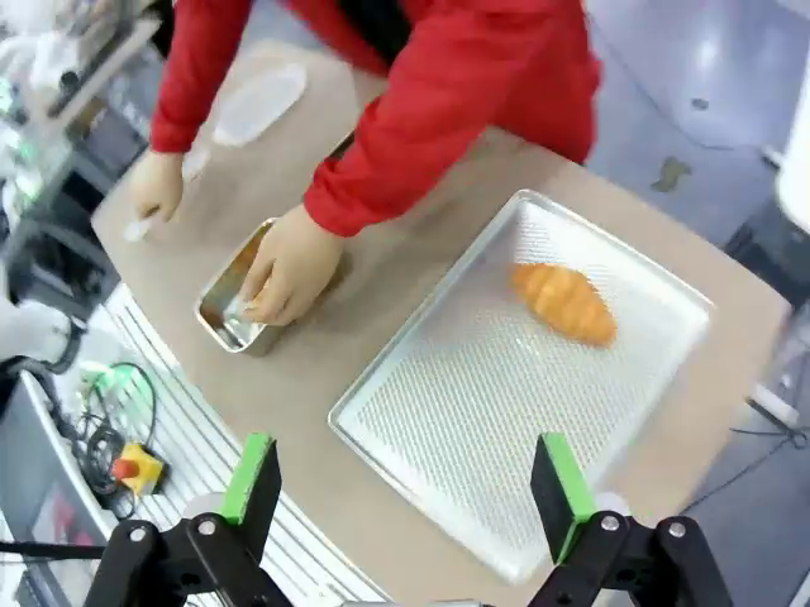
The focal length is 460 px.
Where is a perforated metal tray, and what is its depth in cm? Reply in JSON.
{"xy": [448, 410], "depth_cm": 53.3}
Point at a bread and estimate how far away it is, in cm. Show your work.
Pixel: (554, 291)
Endpoints: (548, 323), (584, 277)
Apparent span = √((584 − 548)² + (323 − 277)²) = 58 px
Physical span ≈ 6.7 cm
Depth = focal length × physical span / apparent span = 460 × 6.7 / 58 = 53.1 cm
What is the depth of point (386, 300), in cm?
60.6
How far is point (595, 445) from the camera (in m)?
0.47
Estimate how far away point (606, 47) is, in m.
1.79
